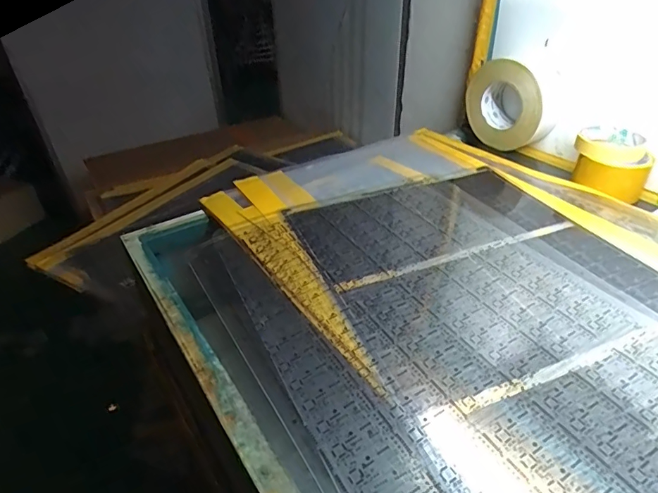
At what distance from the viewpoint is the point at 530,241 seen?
0.533 m

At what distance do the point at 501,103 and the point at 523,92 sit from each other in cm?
9.6

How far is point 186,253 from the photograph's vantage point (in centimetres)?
55.7

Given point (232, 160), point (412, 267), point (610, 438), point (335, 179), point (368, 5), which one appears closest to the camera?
point (610, 438)

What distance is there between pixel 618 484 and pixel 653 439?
5.4 centimetres

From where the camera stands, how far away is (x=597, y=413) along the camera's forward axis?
1.116 ft

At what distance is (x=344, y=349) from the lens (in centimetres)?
39.8

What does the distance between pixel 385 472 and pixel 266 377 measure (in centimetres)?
12.5

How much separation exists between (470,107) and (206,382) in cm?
64.3

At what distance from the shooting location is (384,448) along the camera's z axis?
323 millimetres

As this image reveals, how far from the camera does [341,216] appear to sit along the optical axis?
577 millimetres

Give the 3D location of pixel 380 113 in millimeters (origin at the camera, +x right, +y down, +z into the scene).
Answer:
(143, -373, 1258)

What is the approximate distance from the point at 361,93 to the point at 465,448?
1.081 metres

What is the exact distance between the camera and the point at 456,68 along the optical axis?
3.282ft

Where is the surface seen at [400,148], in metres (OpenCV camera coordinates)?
(0.121, -0.165, 0.759)

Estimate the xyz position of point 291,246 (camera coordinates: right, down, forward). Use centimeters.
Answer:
(-4.4, 0.0, 52.9)

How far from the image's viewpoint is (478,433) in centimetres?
32.6

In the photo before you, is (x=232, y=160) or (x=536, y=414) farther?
(x=232, y=160)

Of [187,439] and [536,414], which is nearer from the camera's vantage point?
[536,414]

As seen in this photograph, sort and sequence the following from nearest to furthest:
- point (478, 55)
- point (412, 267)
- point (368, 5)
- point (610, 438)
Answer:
point (610, 438) < point (412, 267) < point (478, 55) < point (368, 5)

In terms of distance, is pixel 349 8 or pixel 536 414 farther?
pixel 349 8

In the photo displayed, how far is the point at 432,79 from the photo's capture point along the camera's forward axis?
1024 mm

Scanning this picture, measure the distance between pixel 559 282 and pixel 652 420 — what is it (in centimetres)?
16.2
